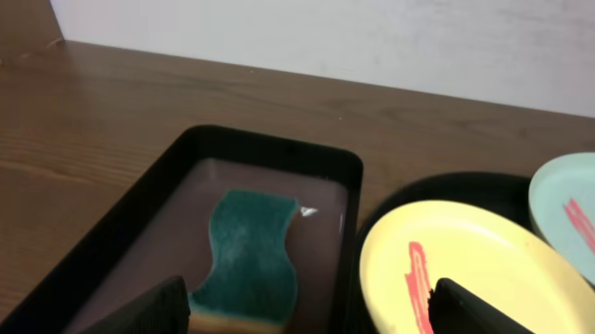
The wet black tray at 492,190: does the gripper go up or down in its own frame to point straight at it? down
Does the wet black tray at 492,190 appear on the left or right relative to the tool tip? right
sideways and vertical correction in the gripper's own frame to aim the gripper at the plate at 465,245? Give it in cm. 14 right; 11 down
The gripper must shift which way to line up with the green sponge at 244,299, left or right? left
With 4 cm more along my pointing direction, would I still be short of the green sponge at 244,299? yes
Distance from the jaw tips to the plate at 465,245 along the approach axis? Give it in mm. 169
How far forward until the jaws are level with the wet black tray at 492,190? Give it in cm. 25
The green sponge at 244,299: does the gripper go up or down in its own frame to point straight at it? down
